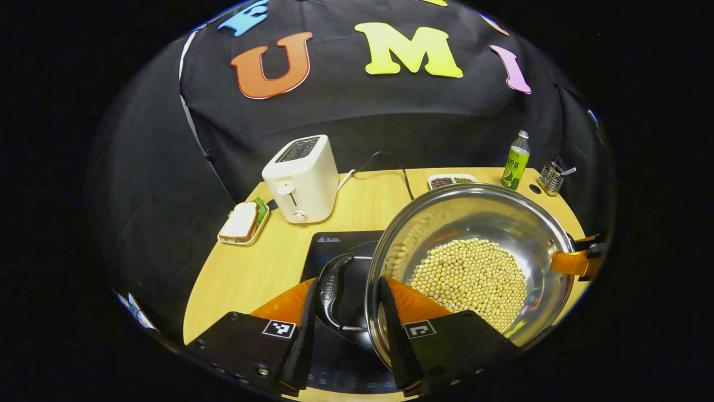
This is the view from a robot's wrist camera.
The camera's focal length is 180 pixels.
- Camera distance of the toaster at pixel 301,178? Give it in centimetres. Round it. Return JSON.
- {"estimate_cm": 31}
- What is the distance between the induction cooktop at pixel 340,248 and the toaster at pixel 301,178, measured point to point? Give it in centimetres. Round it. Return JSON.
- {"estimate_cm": 16}
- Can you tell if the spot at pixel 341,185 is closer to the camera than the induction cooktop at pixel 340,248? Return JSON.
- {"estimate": false}
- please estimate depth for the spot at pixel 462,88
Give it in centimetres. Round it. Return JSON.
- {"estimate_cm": 40}
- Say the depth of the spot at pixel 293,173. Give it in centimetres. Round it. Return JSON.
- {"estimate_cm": 31}
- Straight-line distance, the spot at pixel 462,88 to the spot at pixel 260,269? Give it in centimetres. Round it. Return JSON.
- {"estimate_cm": 83}
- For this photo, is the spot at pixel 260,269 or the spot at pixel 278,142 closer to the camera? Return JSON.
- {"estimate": "spot at pixel 260,269"}
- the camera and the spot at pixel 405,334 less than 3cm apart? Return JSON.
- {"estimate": false}
